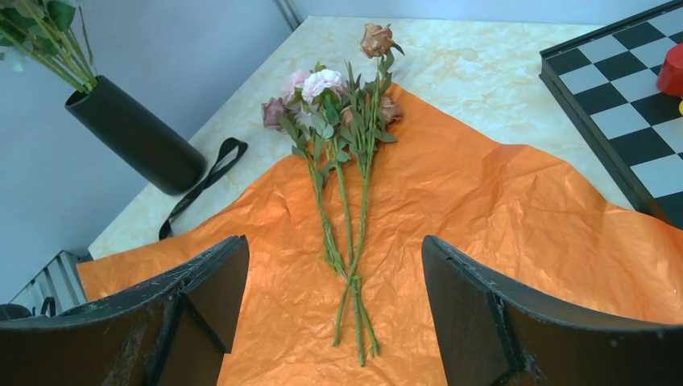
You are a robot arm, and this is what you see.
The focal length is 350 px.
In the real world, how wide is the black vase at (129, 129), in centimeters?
Roughly 8.6 cm
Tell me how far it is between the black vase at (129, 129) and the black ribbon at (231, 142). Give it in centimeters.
Roughly 16.2 cm
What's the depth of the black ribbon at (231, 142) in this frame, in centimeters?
Roughly 63.1 cm
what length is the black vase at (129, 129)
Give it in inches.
Roughly 8.2 in
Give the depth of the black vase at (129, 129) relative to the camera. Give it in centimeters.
Roughly 53.2 cm
